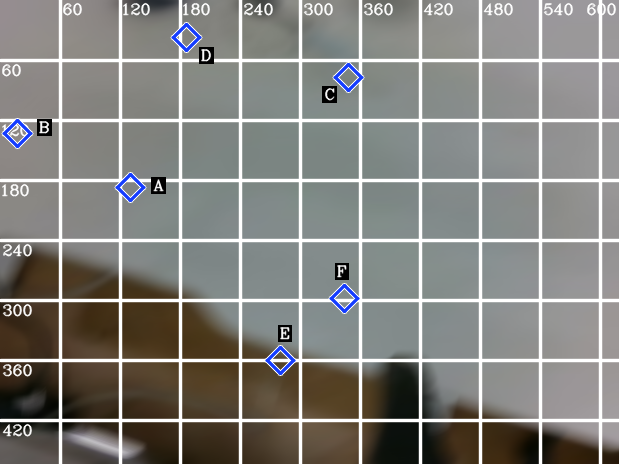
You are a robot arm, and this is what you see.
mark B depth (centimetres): 52.1
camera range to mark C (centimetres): 52.6
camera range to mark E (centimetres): 122.9
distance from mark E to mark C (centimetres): 81.4
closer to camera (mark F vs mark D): mark F
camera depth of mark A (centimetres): 50.1
